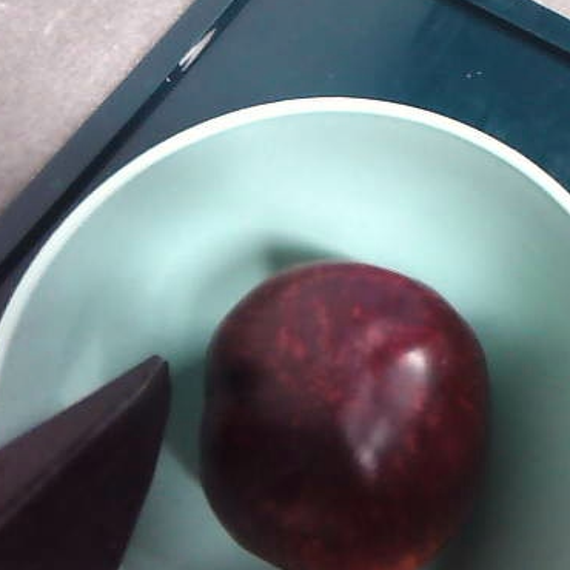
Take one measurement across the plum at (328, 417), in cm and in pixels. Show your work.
Real span ≈ 5.6 cm
Edge pixels: (202, 417), (487, 417)
Apparent span = 487 − 202 = 285 px
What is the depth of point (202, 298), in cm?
15.9
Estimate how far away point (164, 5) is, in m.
0.228
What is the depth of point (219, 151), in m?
0.142
